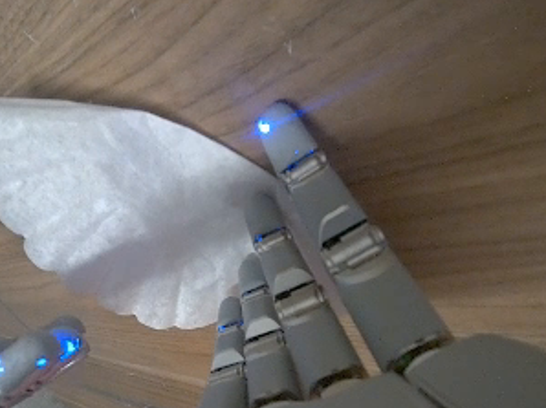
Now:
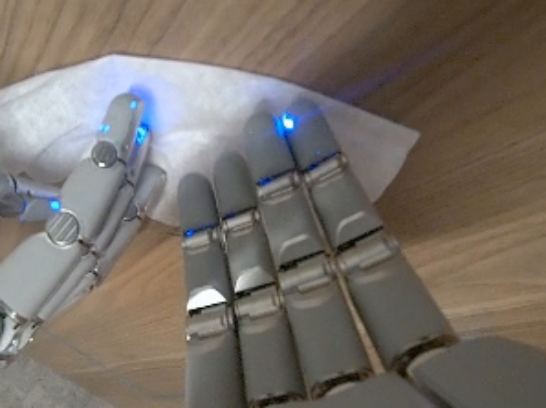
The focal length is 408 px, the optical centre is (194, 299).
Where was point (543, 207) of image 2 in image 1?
out of view
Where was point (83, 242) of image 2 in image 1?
moved
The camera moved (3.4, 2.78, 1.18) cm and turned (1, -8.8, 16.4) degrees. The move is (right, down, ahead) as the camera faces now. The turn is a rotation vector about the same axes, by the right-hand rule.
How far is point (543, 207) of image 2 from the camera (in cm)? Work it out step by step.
Same point in image 1: out of view, so can't triangulate
Depth by eye ≈ 15.4 cm
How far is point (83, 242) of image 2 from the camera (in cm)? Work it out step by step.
Same point in image 1: it moved, so can't triangulate
Depth by eye ≈ 18.5 cm
